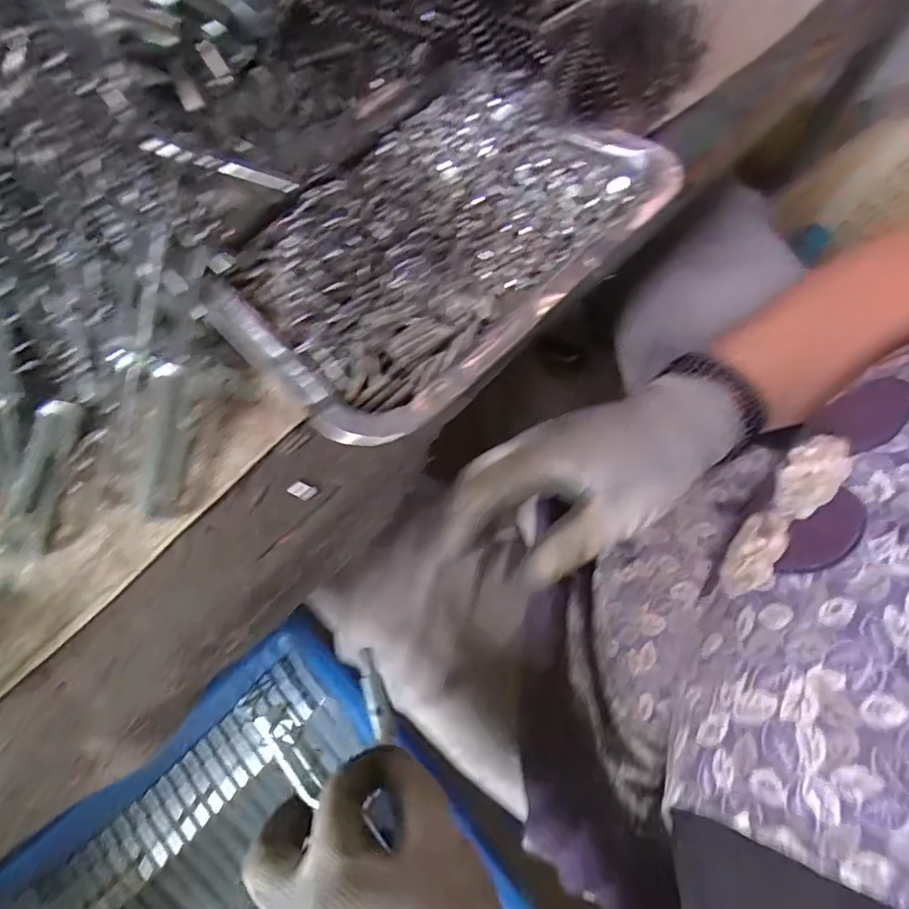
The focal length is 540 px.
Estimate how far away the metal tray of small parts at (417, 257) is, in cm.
29.9
